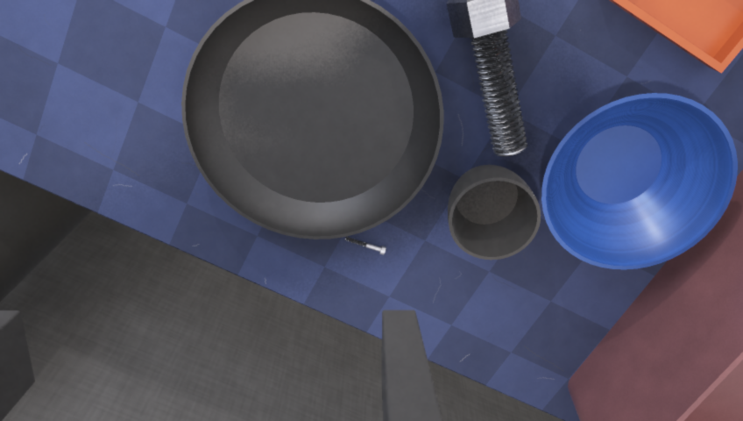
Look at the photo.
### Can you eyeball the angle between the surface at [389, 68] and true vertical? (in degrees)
90 degrees.

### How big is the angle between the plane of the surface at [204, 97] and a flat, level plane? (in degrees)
46 degrees.

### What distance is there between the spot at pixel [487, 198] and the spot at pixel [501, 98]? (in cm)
7.0 cm.

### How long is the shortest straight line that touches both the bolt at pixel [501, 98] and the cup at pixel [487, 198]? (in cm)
0.7 cm.

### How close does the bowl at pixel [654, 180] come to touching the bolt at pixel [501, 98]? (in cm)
1.6 cm.

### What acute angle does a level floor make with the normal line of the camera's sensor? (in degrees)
65 degrees.

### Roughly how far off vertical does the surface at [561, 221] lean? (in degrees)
34 degrees.

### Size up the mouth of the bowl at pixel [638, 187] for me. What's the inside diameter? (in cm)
9.9 cm.

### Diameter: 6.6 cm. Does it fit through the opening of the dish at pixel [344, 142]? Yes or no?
Yes.

